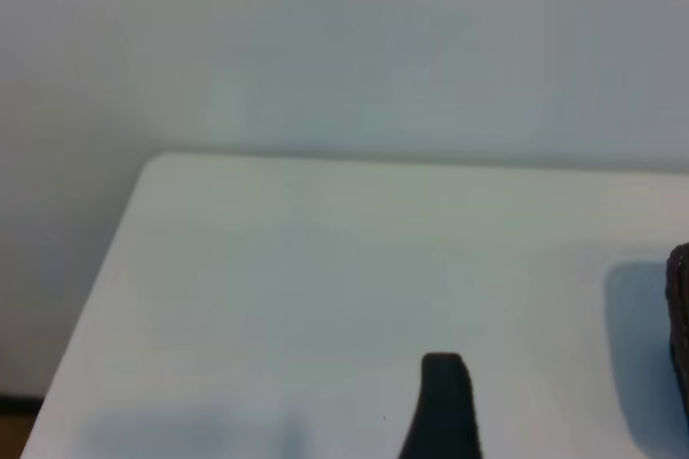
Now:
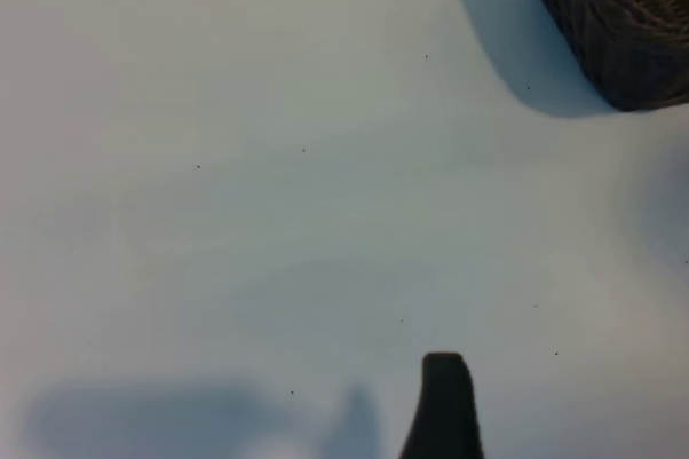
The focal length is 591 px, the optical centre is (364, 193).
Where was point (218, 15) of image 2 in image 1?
[401, 288]
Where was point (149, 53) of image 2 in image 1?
[350, 307]
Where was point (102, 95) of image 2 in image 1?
[315, 333]
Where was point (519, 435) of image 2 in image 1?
out of view
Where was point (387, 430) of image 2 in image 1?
out of view
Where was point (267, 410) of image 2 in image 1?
out of view
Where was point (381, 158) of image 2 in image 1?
[488, 448]
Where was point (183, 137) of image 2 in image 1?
[360, 385]
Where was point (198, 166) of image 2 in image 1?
[365, 411]
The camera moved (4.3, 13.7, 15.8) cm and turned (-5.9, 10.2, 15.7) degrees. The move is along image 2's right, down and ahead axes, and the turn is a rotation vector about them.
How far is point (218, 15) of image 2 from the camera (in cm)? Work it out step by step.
Same point in image 1: (401, 288)
Lens distortion: small
Corrected for the turn = (401, 288) rotated by (5.9, -10.2, -15.7) degrees = (313, 228)
Disparity in y = 228 - 15 = 213 px
Pixels from centre = 228 - 193 = 35 px
Depth = (focal length * move down - pixels from centre * move ahead) / disparity = (591 * 13.7 - 35 * 15.8) / 213 = (8096.7 - 553) / 213 = 7543.7 / 213 = 35.4 cm
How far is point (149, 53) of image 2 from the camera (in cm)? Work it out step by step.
Same point in image 1: (350, 307)
Lens distortion: small
Corrected for the turn = (350, 307) rotated by (5.9, -10.2, -15.7) degrees = (269, 261)
Disparity in y = 261 - 53 = 208 px
Pixels from centre = 261 - 193 = 68 px
Depth = (focal length * move down - pixels from centre * move ahead) / disparity = (591 * 13.7 - 68 * 15.8) / 208 = (8096.7 - 1074.4) / 208 = 7022.3 / 208 = 33.8 cm
